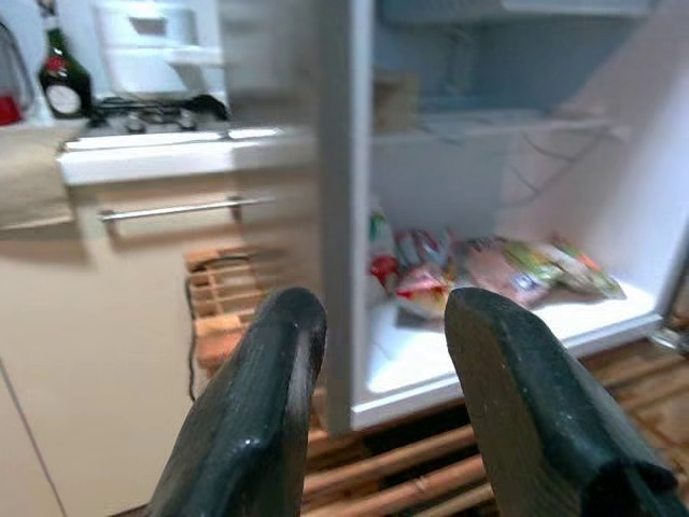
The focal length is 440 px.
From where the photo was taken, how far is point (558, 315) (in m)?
0.440

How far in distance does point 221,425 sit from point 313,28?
0.221 m

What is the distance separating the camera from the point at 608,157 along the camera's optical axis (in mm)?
471

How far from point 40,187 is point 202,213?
20.8 centimetres

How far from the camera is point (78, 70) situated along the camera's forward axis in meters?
0.896

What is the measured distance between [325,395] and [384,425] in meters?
0.068

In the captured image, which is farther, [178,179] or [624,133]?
[178,179]

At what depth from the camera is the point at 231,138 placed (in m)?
0.616

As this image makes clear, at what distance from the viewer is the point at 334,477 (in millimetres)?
332

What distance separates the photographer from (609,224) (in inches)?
19.05

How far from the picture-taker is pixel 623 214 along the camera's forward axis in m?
0.467

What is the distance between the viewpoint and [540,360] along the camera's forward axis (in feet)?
0.217

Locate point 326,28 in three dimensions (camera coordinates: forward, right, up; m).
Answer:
(0.227, -0.011, 0.121)

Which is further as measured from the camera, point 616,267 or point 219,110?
point 219,110

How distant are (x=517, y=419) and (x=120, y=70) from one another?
0.992 m

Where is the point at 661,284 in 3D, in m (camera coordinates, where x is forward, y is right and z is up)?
(0.443, 0.321, -0.027)

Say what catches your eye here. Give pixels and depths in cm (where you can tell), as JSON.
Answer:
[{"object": "stove", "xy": [151, 108]}, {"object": "dark bottle", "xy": [61, 81], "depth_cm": 89.6}]

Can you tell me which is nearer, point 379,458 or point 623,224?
point 379,458
